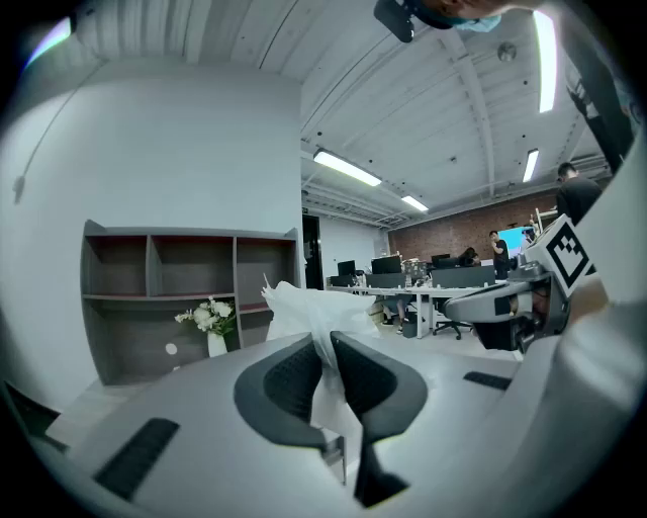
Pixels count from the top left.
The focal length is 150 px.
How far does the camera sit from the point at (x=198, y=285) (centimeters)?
I'd say 50.3 centimeters.
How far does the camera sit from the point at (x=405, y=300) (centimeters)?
I'd say 228.6 centimeters.
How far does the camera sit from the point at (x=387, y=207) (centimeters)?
I'd say 360.2 centimeters.
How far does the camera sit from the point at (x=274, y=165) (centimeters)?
I'd say 74.0 centimeters.
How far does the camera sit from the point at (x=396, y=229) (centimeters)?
I'd say 438.4 centimeters.
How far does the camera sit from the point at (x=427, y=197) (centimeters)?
I'd say 306.5 centimeters.
